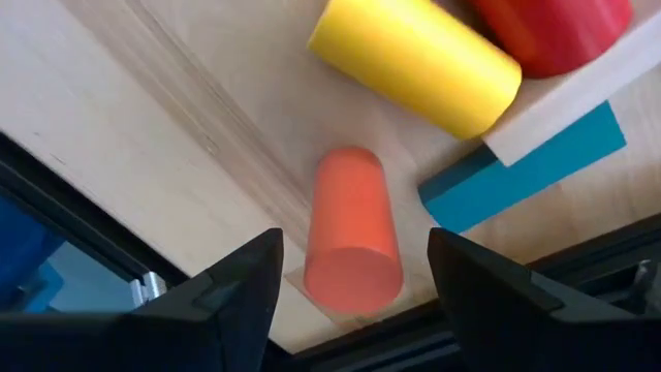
Question: Seen from the camera, does reaching the red cylinder @ column 559, row 25 from its right put the hand between the orange cylinder @ column 351, row 233 and the red cylinder @ column 559, row 25?
Answer: no

Question: Drawing a vertical divider line midway between the yellow cylinder @ column 419, row 52 and the blue bar @ column 527, row 169, which side of it is the blue bar @ column 527, row 169 on, right or left?
Answer: right

Question: If sunlight bounced off a mirror at the yellow cylinder @ column 419, row 52 and landed on the pale bar @ column 578, row 93, which way in the frame would the reflected light travel, left or right?
Answer: right

Question: In the camera image, does the pale bar @ column 578, row 93 fail to be on the gripper's left?
Answer: yes

Question: If the red cylinder @ column 559, row 25 were pushed directly away from the centre of the photo, which way would it move in the image, right or left?
Answer: right

